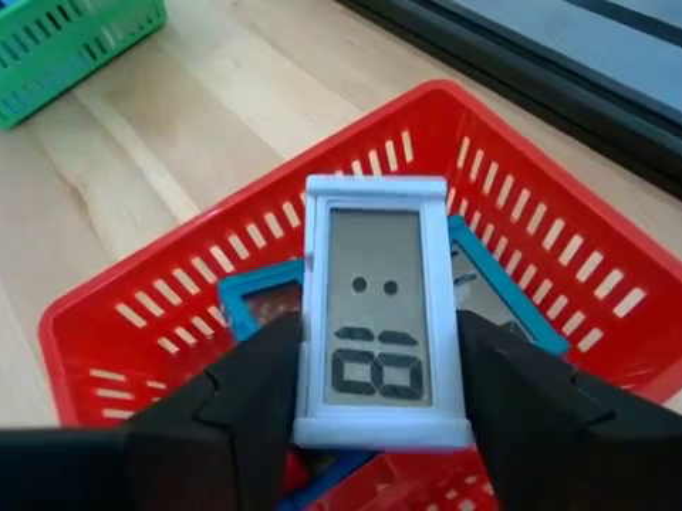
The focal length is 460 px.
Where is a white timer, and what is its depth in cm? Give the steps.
Pixel: (377, 320)
Edge pixels: (384, 450), (388, 176)
Size in pixels = √((388 − 384)² + (450 − 176)²) = 274 px
Physical size ≈ 6.2 cm
Depth = focal length × physical size / size in pixels = 460 × 6.2 / 274 = 10.4 cm
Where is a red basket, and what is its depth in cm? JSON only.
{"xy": [553, 307], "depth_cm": 15.5}
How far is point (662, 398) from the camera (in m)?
0.098
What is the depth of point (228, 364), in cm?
7.7
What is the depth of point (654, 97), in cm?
19.0
